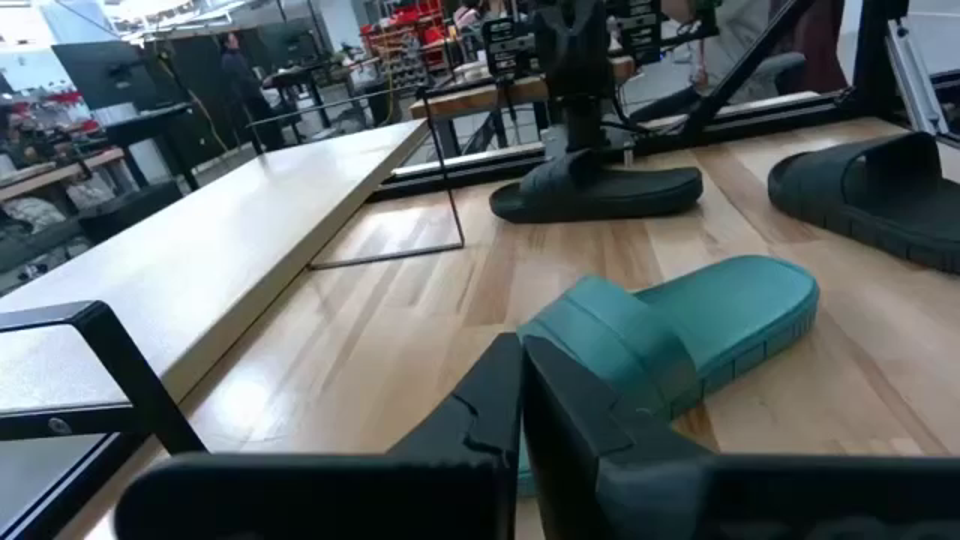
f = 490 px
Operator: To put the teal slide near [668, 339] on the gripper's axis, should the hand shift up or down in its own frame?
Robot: down
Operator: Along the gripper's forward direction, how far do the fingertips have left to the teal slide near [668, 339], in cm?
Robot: 14.2
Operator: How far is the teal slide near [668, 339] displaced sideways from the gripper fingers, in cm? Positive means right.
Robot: 9.1
